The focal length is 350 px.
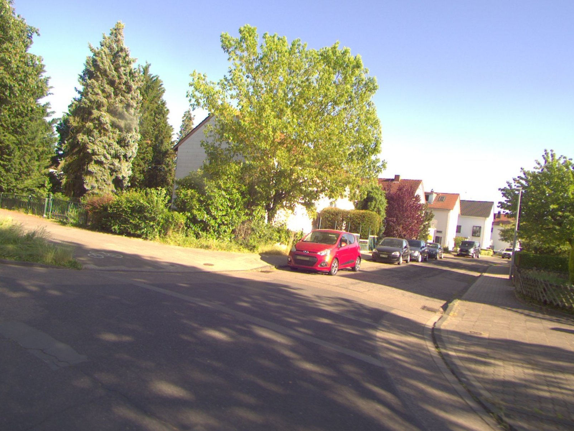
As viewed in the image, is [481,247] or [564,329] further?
[481,247]

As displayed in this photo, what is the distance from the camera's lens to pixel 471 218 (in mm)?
67927

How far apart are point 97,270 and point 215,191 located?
6866 millimetres

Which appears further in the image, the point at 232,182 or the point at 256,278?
the point at 232,182

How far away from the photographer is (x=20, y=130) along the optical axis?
873 inches

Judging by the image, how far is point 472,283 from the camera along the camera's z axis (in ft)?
52.8

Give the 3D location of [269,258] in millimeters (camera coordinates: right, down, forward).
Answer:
(-698, 1616, 13946)

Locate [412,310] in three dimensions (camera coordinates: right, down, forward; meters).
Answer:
(2.89, 2.11, 8.13)

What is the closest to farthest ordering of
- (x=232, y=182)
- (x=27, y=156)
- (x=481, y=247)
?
(x=232, y=182)
(x=27, y=156)
(x=481, y=247)

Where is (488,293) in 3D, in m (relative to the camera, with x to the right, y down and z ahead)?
(6.71, 2.52, 11.86)

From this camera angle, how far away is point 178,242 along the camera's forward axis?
13.6 meters

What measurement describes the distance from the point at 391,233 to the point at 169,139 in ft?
90.5

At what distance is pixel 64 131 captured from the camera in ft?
124

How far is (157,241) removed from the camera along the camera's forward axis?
1363 cm

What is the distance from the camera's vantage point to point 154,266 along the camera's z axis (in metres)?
9.33

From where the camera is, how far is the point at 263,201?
15929mm

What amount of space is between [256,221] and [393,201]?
2015 centimetres

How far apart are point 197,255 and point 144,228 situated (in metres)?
2.99

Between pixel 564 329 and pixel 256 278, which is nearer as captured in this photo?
pixel 564 329

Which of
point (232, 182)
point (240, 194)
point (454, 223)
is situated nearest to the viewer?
point (232, 182)

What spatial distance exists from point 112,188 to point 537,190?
32.2 m

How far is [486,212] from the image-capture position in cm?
6747

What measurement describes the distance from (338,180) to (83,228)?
11503mm
